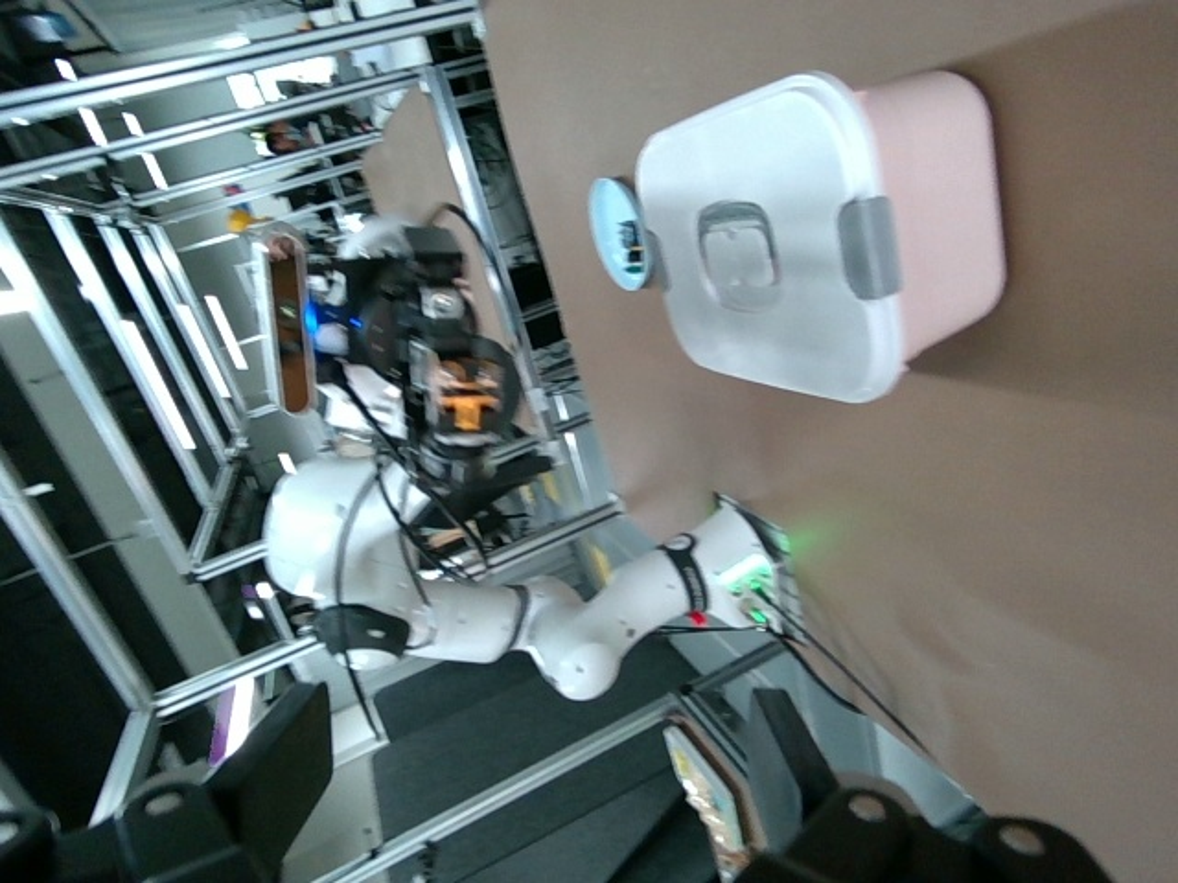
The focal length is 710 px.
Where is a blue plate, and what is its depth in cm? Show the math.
Pixel: (615, 216)
Edge pixels: (606, 179), (633, 290)
Size in the image = √((633 - 606)² + (290 - 179)²) = 114 px
Actual size ≈ 18.4 cm
Depth = focal length × actual size / size in the image = 710 × 18.4 / 114 = 114.6 cm
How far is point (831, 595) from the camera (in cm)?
99.6
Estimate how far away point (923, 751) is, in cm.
92.8
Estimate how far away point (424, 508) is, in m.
0.694
